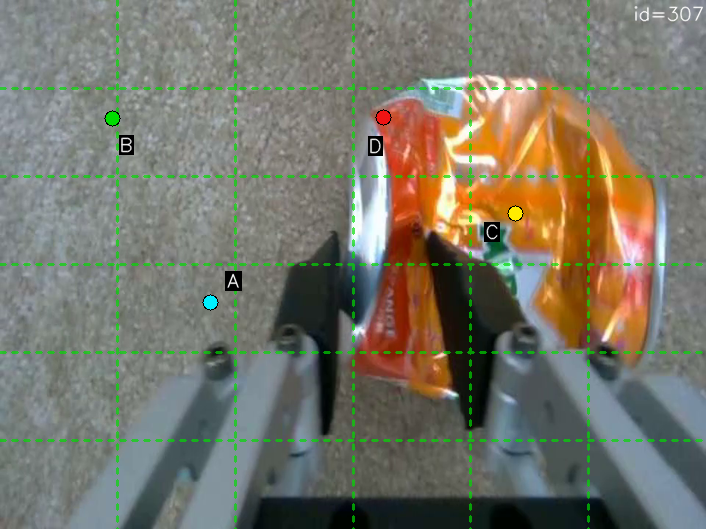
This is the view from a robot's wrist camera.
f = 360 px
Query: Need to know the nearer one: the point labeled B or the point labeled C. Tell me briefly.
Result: The point labeled C is closer to the camera.
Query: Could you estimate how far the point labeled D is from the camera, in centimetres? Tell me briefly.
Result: Roughly 13.4 centimetres.
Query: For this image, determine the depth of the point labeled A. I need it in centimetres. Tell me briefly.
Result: It's 18.4 centimetres away.
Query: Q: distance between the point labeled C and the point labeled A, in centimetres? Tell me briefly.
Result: Best guess: 14.7 centimetres.
